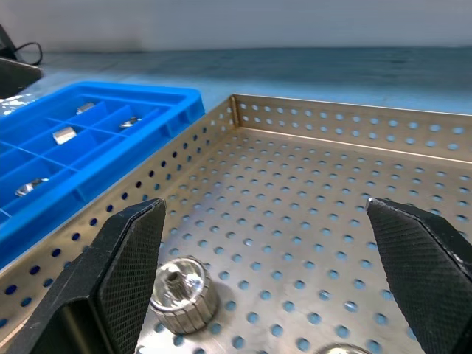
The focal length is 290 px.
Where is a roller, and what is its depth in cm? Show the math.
Position in the image: (183, 295)
Edge pixels: (164, 263), (199, 329)
Size in the image = sqrt((199 - 164)^2 + (329 - 263)^2) = 75 px
Actual size ≈ 4.2 cm
Distance = focal length * actual size / size in the image = 290 * 4.2 / 75 = 16.2 cm
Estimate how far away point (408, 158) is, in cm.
23.4
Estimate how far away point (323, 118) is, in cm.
27.9
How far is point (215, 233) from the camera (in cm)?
21.3
